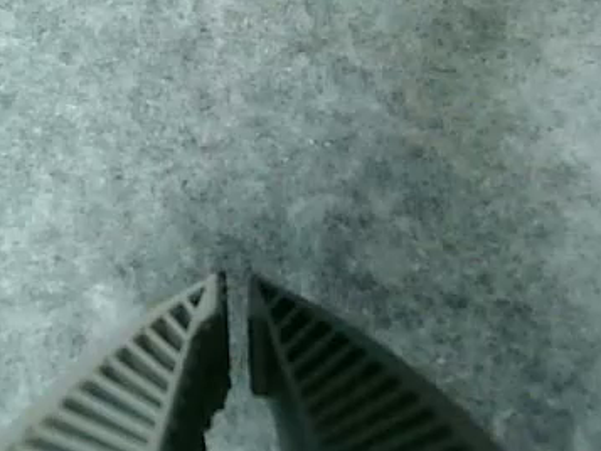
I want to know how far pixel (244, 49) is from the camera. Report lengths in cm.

about 14.6 cm

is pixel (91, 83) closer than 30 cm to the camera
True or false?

true

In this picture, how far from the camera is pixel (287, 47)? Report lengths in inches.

about 5.7 in

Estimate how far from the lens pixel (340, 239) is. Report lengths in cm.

about 14.2 cm

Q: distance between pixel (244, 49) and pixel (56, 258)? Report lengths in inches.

about 2.1 in

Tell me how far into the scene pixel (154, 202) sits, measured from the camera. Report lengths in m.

about 0.144 m

